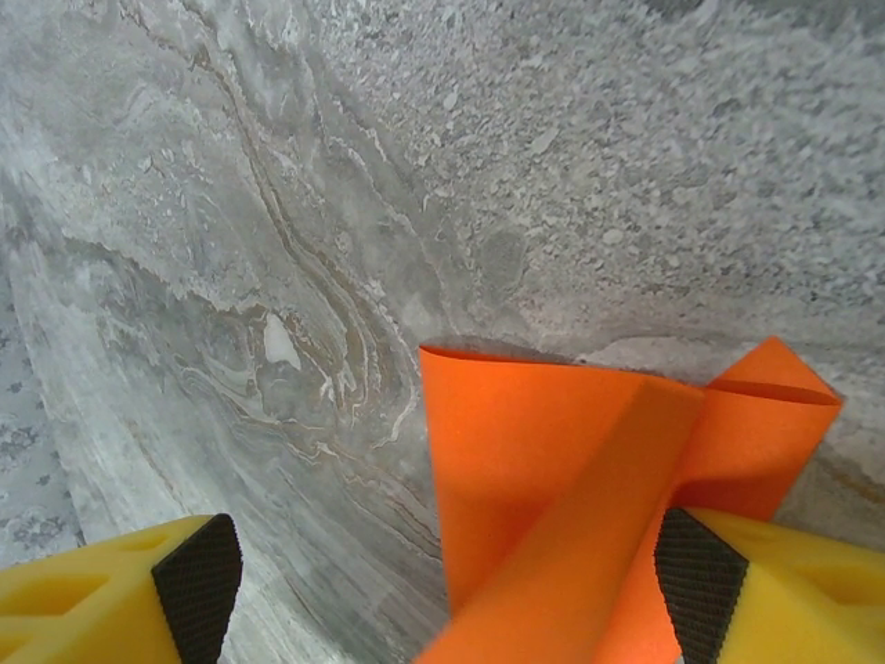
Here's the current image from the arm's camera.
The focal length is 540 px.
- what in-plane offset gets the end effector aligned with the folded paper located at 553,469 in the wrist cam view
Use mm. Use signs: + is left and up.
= -20, +3
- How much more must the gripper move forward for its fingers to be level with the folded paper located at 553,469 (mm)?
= 14
